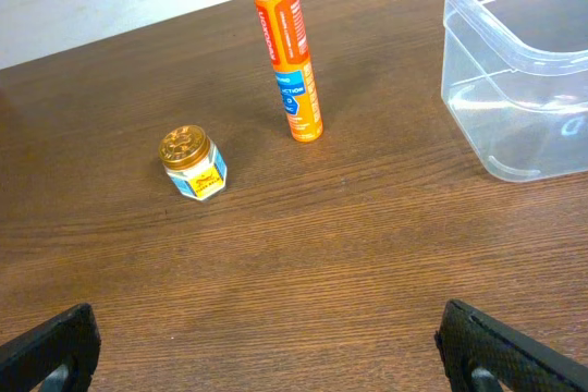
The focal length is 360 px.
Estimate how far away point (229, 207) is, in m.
0.283
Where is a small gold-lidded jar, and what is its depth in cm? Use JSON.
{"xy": [192, 163], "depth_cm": 26.3}
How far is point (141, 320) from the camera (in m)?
0.240
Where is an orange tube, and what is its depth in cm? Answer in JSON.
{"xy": [290, 70], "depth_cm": 25.3}
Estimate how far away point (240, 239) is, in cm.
26.1
